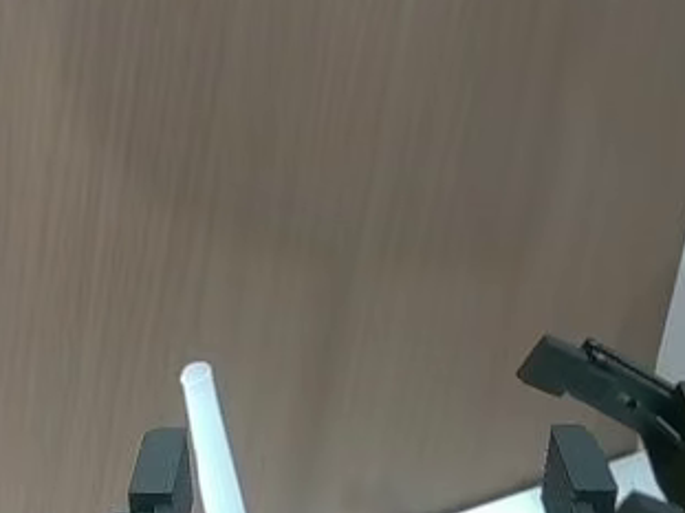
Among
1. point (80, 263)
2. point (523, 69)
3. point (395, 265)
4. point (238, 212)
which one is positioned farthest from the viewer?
point (523, 69)

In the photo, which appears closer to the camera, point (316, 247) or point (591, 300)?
point (316, 247)

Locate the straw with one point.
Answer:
(216, 494)

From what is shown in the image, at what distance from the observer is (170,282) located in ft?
1.297

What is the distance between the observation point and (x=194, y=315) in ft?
1.345

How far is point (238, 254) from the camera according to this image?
0.420 m

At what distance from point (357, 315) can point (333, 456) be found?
3.40 inches

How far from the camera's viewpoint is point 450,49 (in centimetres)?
50.2

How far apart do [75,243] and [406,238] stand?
0.692 feet

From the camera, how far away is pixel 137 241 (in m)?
0.378

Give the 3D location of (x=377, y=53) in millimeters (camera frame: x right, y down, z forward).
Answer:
(18, -106, 460)

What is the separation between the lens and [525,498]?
26.37 inches

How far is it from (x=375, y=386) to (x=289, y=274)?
0.359 ft

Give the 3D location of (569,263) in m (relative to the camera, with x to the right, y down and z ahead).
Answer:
(0.170, 0.005, 0.652)

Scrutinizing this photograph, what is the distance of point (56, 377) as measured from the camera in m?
0.365

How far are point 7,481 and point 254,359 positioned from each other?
5.25 inches

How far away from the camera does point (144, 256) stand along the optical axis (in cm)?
38.2

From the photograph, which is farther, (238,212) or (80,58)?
(238,212)
